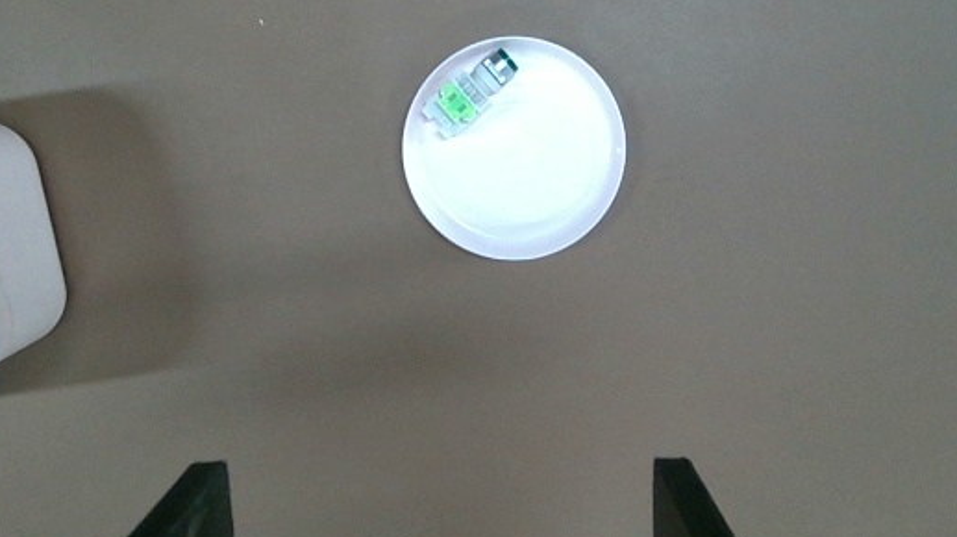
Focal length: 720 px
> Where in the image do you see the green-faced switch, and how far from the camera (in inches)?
458,97, 22.7 inches
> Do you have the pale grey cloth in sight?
no
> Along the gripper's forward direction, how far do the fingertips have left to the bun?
I can't see the bun here.
